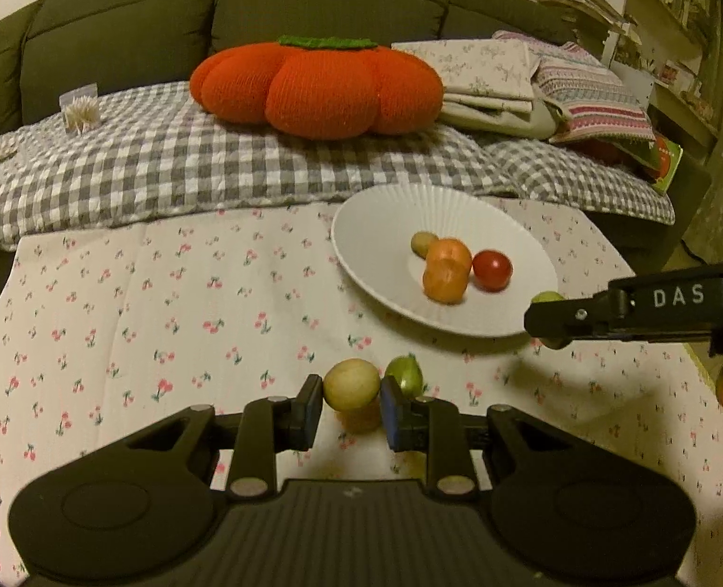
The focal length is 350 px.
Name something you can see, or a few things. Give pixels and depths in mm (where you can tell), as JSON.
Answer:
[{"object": "small yellow fruit", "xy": [351, 384], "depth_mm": 145}, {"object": "big orange pumpkin cushion", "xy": [317, 85], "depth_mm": 330}, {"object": "green fruit", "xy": [404, 376]}, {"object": "grey checked blanket", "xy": [167, 162], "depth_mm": 334}]

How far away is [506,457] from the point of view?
0.239 ft

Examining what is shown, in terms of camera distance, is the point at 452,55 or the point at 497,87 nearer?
the point at 497,87

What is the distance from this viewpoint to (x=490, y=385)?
248 millimetres

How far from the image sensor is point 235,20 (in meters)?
0.617

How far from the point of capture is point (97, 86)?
0.558m

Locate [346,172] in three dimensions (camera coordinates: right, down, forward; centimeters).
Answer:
(-1.6, -13.9, 39.1)

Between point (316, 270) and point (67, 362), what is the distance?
23.4 centimetres

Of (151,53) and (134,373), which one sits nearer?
(134,373)

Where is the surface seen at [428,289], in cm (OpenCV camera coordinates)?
(5.4, -0.4, 27.9)

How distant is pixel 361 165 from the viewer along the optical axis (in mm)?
401

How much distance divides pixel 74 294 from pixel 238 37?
726 mm

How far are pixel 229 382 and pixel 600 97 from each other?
813 mm

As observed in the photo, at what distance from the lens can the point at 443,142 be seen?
0.470m

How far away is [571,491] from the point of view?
5.2cm

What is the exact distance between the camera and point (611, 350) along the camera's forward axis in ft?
0.944

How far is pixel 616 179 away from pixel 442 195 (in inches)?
19.44

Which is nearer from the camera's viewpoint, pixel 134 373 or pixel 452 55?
pixel 134 373
